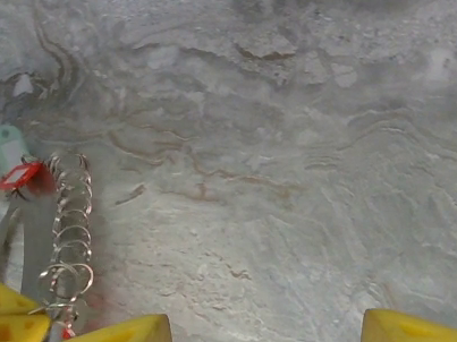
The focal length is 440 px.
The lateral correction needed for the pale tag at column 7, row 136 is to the left.
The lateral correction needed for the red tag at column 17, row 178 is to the left.
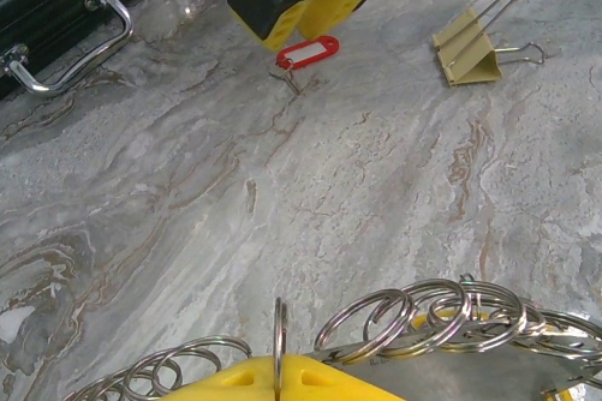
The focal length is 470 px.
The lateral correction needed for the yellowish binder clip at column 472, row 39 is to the right.
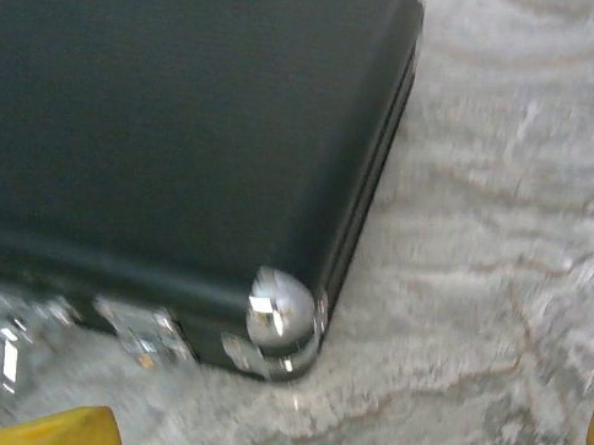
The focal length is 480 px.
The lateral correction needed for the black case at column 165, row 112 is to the left.
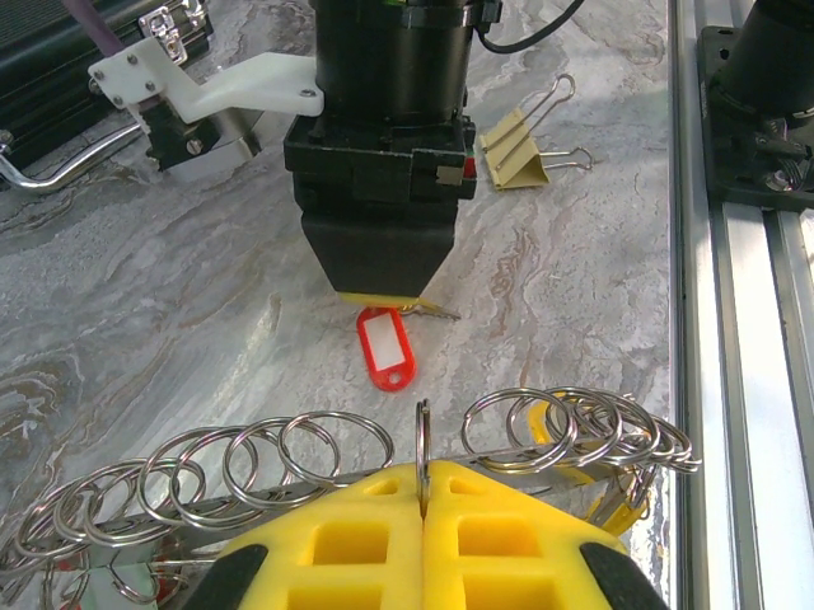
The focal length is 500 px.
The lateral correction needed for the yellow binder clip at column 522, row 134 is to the right.
